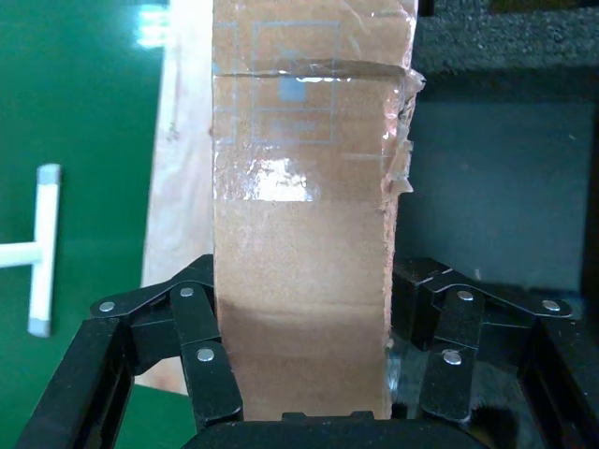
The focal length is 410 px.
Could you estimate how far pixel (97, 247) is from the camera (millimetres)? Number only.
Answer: 372
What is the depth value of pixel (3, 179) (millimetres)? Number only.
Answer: 392
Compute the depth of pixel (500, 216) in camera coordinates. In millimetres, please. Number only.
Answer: 296
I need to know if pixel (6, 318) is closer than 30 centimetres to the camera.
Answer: no
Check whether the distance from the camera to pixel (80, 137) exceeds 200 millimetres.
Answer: yes
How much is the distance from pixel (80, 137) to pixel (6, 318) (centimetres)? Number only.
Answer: 21.1
